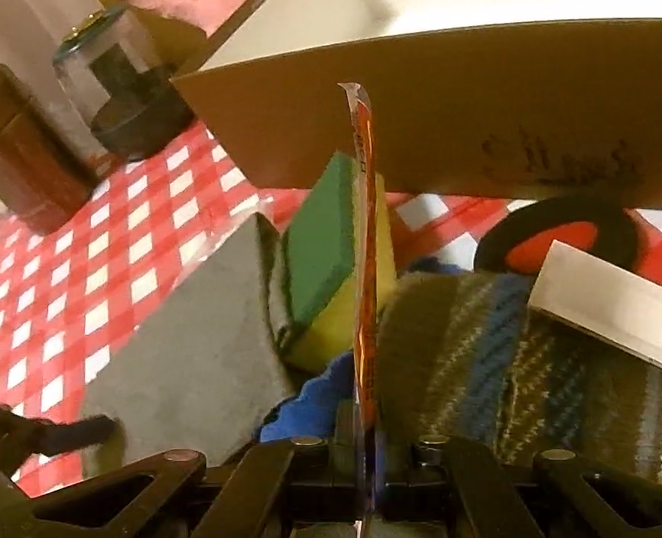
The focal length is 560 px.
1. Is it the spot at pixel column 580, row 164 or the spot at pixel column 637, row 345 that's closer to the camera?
the spot at pixel column 637, row 345
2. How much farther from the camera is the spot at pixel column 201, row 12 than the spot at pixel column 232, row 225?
11.1cm
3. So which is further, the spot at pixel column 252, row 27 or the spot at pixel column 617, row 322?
the spot at pixel column 252, row 27
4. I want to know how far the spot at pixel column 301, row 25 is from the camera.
47.5cm
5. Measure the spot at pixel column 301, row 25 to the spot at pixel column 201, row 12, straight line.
15.1cm
